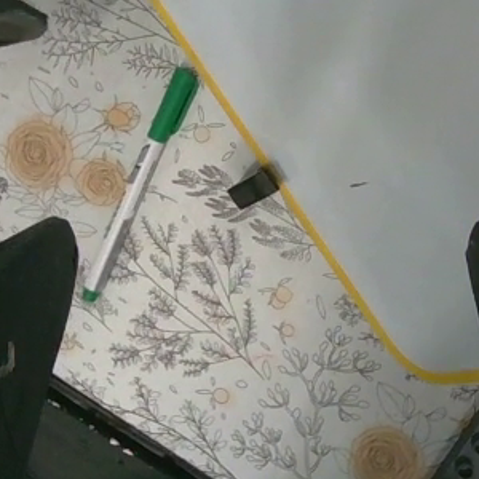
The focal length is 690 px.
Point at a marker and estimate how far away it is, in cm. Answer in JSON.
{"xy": [181, 90], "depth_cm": 37.7}
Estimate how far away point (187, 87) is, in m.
0.378
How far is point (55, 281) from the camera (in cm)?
13.4
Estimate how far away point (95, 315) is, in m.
0.400
